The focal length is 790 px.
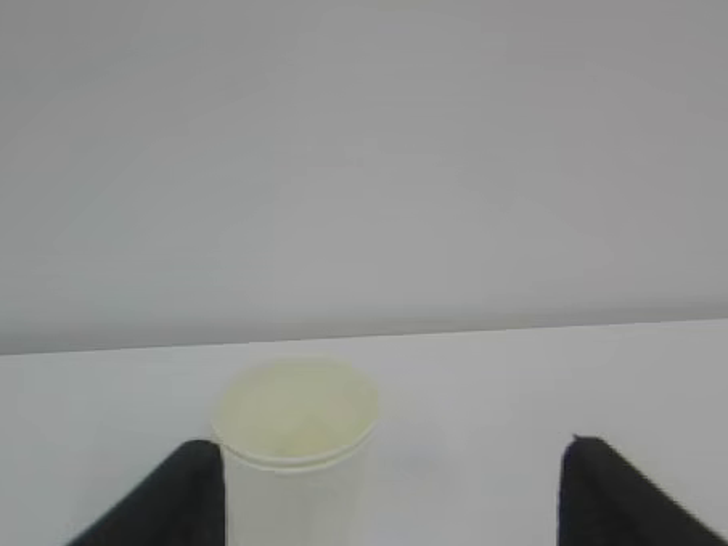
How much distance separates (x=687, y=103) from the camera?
48.2 cm

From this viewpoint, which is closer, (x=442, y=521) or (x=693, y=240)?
(x=442, y=521)

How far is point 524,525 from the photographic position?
389mm

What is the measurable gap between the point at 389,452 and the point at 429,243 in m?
0.151

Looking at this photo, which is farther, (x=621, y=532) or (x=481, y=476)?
(x=481, y=476)

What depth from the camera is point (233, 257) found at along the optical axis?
511mm

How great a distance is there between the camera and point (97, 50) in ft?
1.405

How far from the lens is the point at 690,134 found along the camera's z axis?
49.4cm

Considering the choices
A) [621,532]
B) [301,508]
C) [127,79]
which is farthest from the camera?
[127,79]

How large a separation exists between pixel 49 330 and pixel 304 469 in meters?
0.292

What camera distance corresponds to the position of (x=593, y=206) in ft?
1.696

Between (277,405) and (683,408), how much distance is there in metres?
0.264

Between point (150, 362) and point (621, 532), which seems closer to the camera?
point (621, 532)

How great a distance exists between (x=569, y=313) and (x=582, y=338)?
1.33 inches

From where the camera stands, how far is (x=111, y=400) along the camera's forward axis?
465mm

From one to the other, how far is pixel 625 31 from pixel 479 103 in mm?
90

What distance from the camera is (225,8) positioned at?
422 mm

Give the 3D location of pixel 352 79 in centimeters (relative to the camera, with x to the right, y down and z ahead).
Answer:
(-0.6, -11.0, 45.2)

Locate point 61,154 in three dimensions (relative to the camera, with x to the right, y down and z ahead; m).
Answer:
(-0.173, -0.067, 0.459)

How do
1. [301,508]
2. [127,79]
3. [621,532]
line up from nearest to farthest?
1. [621,532]
2. [301,508]
3. [127,79]

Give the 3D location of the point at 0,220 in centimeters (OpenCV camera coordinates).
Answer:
(-21.6, -3.1, 48.0)

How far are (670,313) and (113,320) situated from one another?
15.54 inches

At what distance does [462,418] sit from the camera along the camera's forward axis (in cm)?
46.0
